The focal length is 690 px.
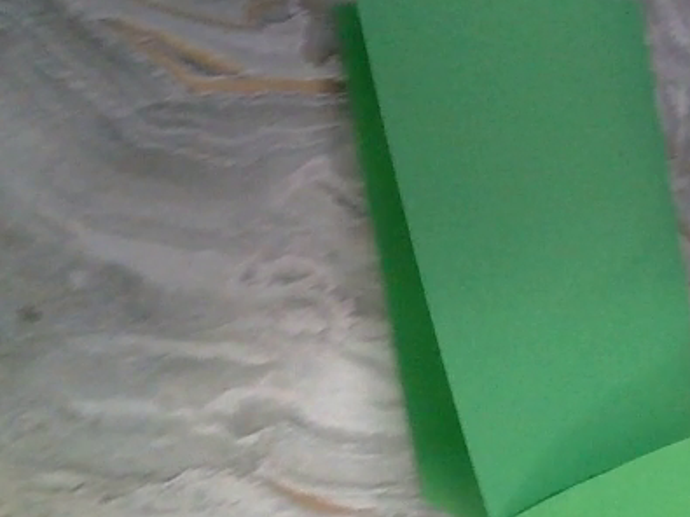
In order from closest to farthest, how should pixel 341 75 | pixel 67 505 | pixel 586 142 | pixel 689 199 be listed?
pixel 67 505
pixel 341 75
pixel 586 142
pixel 689 199

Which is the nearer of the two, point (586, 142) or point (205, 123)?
point (205, 123)

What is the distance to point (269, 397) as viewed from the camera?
12.5 centimetres

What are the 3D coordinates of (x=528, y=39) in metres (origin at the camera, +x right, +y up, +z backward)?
(0.042, 0.050, -0.155)

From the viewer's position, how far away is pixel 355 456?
134mm

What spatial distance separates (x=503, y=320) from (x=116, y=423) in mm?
81

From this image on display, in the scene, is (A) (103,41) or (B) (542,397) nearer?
(A) (103,41)

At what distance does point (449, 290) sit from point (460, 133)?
3.3 centimetres

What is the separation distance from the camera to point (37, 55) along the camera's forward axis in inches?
4.17

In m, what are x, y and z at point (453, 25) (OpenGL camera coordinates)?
(0.023, 0.048, -0.143)

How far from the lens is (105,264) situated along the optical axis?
4.34 inches

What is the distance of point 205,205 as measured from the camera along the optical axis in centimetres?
11.9

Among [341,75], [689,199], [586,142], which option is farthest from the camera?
[689,199]

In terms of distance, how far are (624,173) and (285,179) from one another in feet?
0.32

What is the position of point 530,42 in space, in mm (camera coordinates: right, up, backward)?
(42, 49, -155)

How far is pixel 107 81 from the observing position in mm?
111

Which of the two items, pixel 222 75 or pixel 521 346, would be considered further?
pixel 521 346

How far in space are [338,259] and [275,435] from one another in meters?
0.04

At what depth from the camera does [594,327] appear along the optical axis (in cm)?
16.4

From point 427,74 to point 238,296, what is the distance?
0.06 metres

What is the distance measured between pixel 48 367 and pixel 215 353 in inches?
1.02

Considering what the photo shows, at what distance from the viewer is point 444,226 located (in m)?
0.14

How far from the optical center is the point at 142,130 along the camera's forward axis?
11.3 cm
